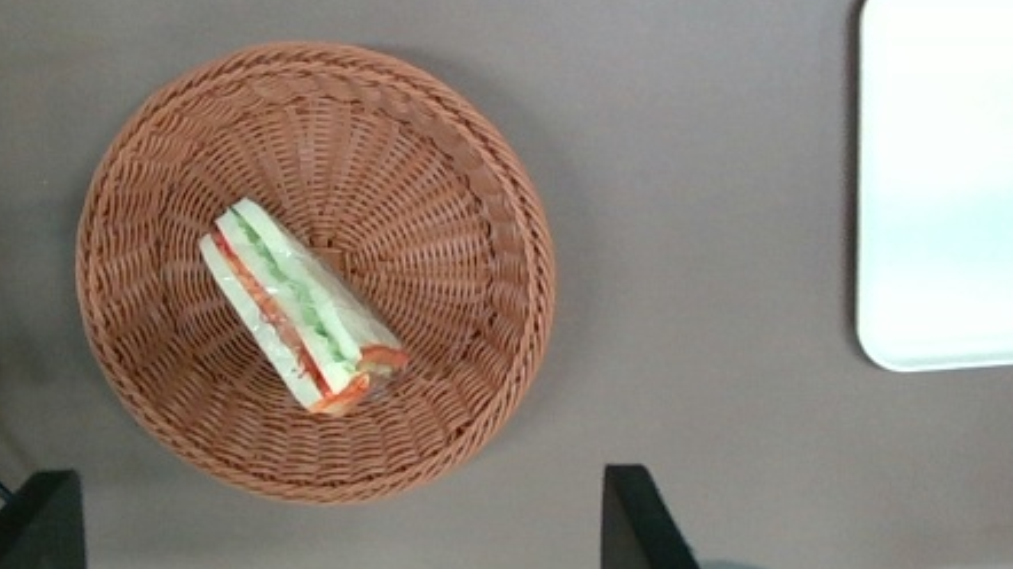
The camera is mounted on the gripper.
<question>How wide is the sandwich from the gripper's point of view? Round it.</question>
<answer>Approx. 6 cm</answer>
<question>the depth at the sandwich? Round it.</question>
<answer>Approx. 51 cm</answer>
<question>how wide would u say the basket is
Round it.</question>
<answer>Approx. 29 cm</answer>
<question>Report the depth value at the tray. Round it.</question>
<answer>Approx. 57 cm</answer>
